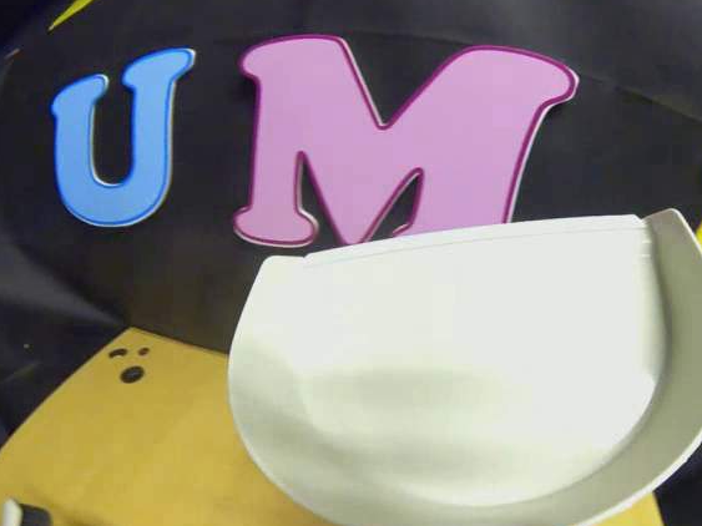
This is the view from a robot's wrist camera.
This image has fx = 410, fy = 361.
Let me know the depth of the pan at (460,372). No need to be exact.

14 centimeters

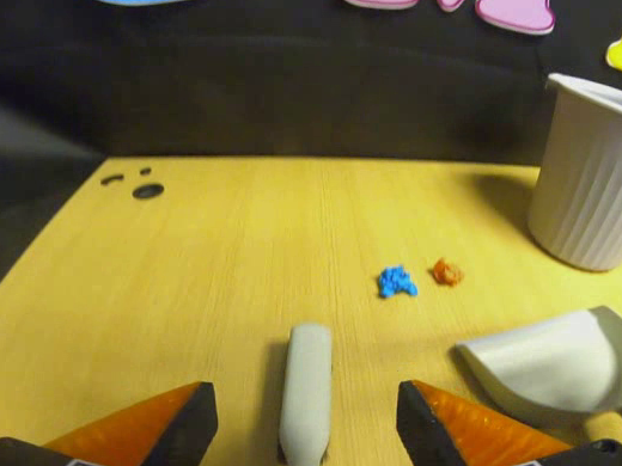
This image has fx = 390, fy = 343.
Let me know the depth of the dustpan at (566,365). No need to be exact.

29 centimeters

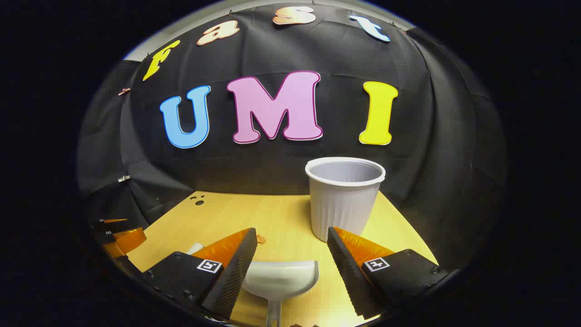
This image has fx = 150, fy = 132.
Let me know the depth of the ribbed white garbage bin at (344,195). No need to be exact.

29 centimeters

